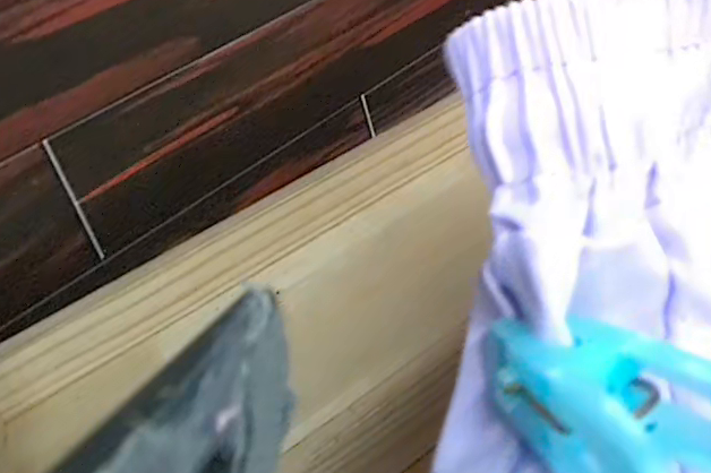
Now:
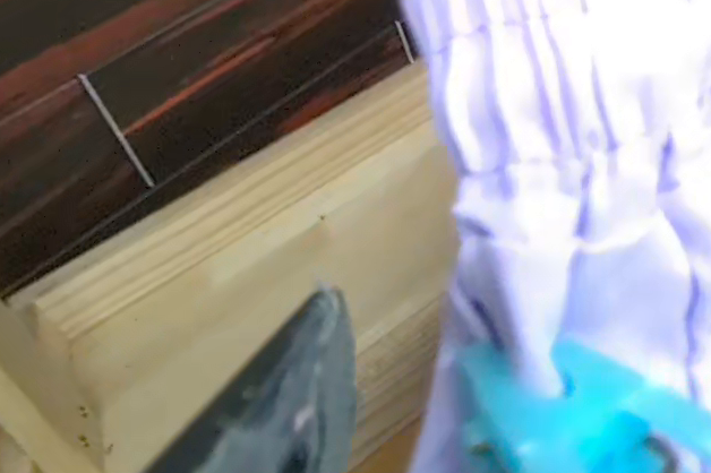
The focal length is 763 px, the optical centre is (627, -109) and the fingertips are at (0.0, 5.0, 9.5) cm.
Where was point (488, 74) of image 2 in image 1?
[520, 106]
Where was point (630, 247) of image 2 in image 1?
[623, 248]
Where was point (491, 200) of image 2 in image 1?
[521, 203]
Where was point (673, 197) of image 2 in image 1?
[656, 211]
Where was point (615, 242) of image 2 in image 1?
[612, 243]
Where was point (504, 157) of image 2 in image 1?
[531, 171]
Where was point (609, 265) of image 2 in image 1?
[607, 260]
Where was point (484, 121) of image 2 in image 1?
[516, 143]
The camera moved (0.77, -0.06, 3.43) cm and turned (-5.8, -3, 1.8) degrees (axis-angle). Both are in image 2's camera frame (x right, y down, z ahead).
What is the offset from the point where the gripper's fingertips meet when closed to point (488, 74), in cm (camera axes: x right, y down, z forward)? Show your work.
Match in image 1: (520, 106)
Lens distortion: small
Corrected for the turn = (520, 106) rotated by (5.8, 3, -1.8) degrees = (568, 26)
Shift in x = 568 - 488 = 80 px
Pixels from centre = 568 - 627 = -59 px
Depth = (focal length * move right - pixels from centre * move ahead) / shift = (763 * 0.77 - (-59) * 3.43) / 80 = (587.51 - (-202.37)) / 80 = 789.88 / 80 = 9.9 cm
Right of the camera ≈ -1.8 cm
Down from the camera ≈ 2.2 cm
From the fingertips = (right, down, depth) - fingertips = (-1.8, 2.2, 9.9) - (0.0, 5.0, 9.5) = (-1.8, -2.8, 0.4) cm
Would closing now pinch that exact spot? no
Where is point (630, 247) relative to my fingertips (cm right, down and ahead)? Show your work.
Match in image 1: (623, 248)
Lens distortion: small
Corrected for the turn = (623, 248) rotated by (5.8, 3, -1.8) degrees = (672, 158)
Shift in y = 158 - 247 = -89 px
Pixels from centre = 158 - (-109) = 267 px
Depth = (focal length * move down - pixels from centre * move ahead) / shift = (763 * (-0.06) - 267 * 3.43) / (-89) = (-45.78 - 915.81) / (-89) = -961.59 / (-89) = 10.8 cm
Right of the camera ≈ 0.0 cm
Down from the camera ≈ 4.7 cm
From the fingertips = (right, down, depth) - fingertips = (0.0, 4.7, 10.8) - (0.0, 5.0, 9.5) = (0.0, -0.3, 1.3) cm
Would closing now pinch that exact spot? maybe
